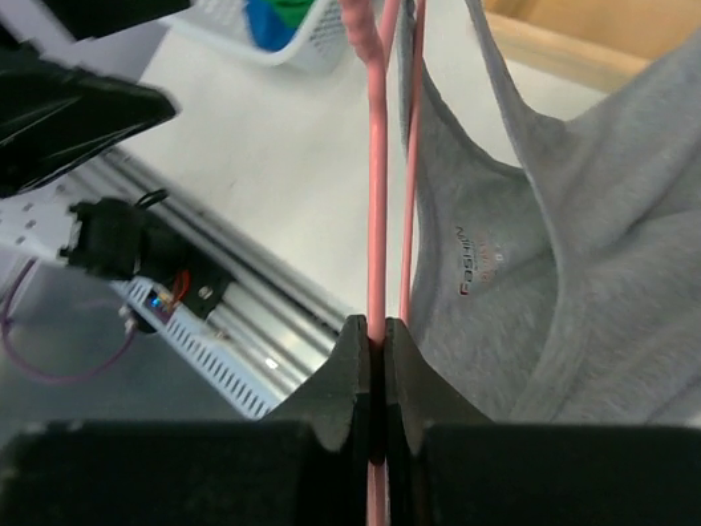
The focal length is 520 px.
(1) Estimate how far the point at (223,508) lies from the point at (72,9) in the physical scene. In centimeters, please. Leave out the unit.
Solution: 32.7
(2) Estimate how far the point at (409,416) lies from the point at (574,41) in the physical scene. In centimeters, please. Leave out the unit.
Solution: 46.3
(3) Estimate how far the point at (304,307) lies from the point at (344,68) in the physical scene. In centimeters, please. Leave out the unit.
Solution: 29.0
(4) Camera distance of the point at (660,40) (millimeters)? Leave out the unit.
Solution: 447
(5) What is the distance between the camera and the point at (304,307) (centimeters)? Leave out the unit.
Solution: 58.3
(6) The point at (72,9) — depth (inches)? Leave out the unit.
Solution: 11.2
